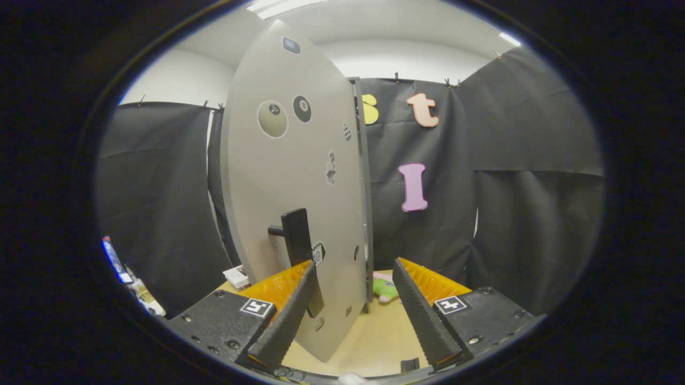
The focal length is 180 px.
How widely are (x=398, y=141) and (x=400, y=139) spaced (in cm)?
2.1

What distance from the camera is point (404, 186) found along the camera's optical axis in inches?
36.40

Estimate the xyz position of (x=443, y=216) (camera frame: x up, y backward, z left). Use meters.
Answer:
(-0.112, -0.914, -0.560)

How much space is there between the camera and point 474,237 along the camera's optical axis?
0.93 metres

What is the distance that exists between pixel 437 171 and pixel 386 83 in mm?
725

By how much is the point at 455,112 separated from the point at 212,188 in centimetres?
175.0

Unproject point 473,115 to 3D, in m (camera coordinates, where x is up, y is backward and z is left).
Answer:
(0.641, -0.808, -0.838)

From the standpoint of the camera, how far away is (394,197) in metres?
0.93

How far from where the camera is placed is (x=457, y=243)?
92.3 centimetres

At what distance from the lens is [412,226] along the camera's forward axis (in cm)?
93.9

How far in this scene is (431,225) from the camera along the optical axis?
928 millimetres

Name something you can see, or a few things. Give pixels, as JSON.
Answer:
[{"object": "small white box", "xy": [236, 276]}, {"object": "light wooden tabletop", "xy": [374, 337]}]

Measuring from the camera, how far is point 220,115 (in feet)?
3.09

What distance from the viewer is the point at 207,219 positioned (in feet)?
3.01

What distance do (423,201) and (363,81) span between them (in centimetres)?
95.9
